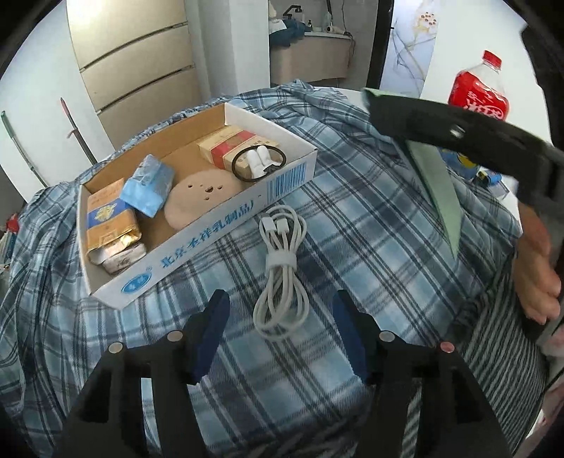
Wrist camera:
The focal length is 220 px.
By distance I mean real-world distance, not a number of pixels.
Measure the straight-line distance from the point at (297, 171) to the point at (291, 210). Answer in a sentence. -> Between the point at (297, 171) and the point at (291, 210), the distance is 38 mm.
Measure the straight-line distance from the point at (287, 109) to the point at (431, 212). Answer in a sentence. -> Between the point at (287, 109) and the point at (431, 212), the distance is 263 mm.
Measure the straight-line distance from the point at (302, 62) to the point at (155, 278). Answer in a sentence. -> Between the point at (302, 62) and the point at (155, 278), the distance is 1583 mm.
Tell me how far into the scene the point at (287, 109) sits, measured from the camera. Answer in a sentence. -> The point at (287, 109) lies at roughly 309 mm from the camera.
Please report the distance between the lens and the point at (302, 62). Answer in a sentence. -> The camera's distance to the point at (302, 62) comes out to 1122 mm.
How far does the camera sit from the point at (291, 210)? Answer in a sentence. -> The point at (291, 210) has a depth from the camera of 203 mm.
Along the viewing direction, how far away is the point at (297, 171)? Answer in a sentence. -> The range from the camera to the point at (297, 171) is 199 mm.
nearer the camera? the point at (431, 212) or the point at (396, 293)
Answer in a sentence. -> Looking at the point at (431, 212) and the point at (396, 293), the camera sits closer to the point at (396, 293).
